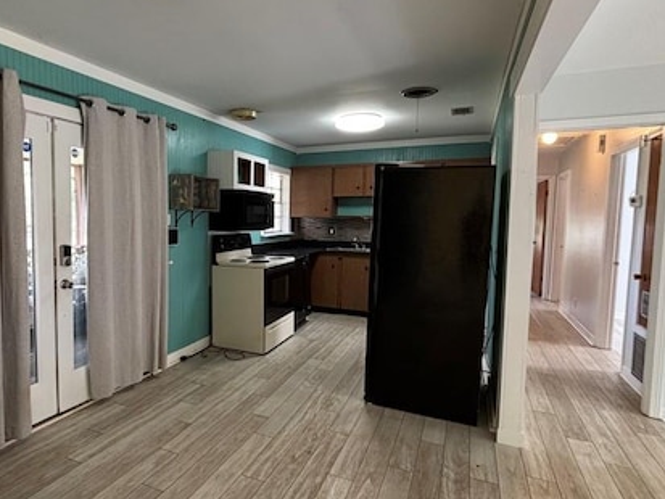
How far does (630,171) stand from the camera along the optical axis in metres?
4.85

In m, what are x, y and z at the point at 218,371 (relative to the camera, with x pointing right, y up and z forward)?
(-1.07, -1.11, 3.67)

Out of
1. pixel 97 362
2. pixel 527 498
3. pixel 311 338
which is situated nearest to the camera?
pixel 527 498

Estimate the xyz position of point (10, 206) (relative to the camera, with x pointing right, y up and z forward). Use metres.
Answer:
(-1.89, 0.25, 2.15)

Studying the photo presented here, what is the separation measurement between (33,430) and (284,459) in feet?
5.39

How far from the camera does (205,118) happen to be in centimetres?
410

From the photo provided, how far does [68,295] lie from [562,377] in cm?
419

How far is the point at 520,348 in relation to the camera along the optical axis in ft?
9.33

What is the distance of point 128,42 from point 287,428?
275 centimetres

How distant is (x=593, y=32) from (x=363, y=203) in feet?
12.5

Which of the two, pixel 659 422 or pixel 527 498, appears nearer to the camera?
pixel 527 498

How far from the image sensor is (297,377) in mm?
3645

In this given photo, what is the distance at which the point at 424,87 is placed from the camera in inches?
142

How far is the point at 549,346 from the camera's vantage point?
16.3ft

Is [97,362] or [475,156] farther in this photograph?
[475,156]

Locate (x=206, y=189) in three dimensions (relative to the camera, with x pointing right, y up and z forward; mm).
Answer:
(-1242, 584, 3849)

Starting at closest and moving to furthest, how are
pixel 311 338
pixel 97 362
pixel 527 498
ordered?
1. pixel 527 498
2. pixel 97 362
3. pixel 311 338

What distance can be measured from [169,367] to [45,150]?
215 centimetres

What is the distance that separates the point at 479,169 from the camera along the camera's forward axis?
2995 millimetres

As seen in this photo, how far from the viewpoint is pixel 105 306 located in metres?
2.84

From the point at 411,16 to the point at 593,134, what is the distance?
13.7 ft

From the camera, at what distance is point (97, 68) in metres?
2.81

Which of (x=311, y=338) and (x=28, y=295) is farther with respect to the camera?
(x=311, y=338)
